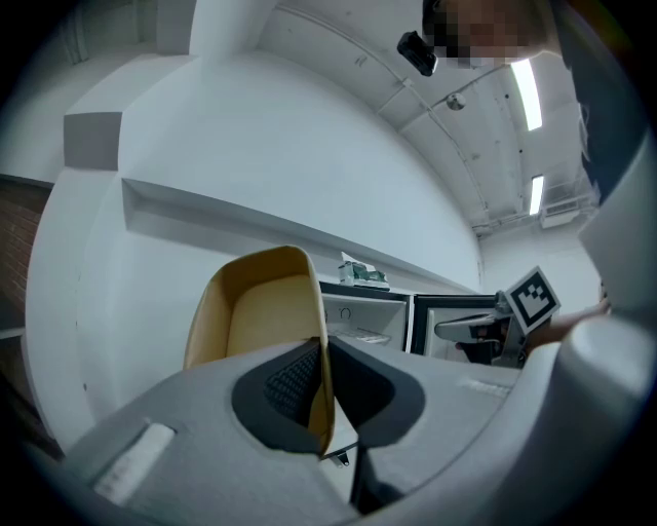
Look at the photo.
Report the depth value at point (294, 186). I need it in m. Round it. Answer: Around 0.59 metres.
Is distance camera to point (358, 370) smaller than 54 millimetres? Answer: No
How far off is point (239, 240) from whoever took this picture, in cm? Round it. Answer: I'd say 59 centimetres.
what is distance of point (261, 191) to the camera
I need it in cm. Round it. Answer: Maybe 52 centimetres.
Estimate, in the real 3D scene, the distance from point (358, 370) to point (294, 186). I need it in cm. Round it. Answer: It comes to 65 centimetres.
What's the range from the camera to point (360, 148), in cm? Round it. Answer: 90 centimetres, roughly.
